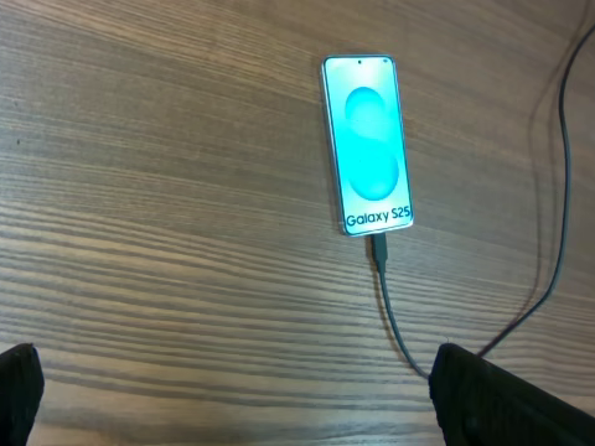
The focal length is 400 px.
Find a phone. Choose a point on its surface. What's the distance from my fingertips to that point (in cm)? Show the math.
Where the fingertips would meet: at (236, 366), depth ≈ 9.5 cm
Phone: at (358, 76), depth ≈ 32.8 cm
Forward = object depth - fingertip depth = 32.8 - 9.5 = 23.3 cm
Right of the fingertips ≈ 9.8 cm
Down from the fingertips ≈ -15.5 cm
Straight-line distance = √(forward² + right² + down²) = √(23.3² + 9.8² + (-15.5)²) = 29.7 cm
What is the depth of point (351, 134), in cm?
32.5
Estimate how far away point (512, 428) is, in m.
0.069
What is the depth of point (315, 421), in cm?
32.2
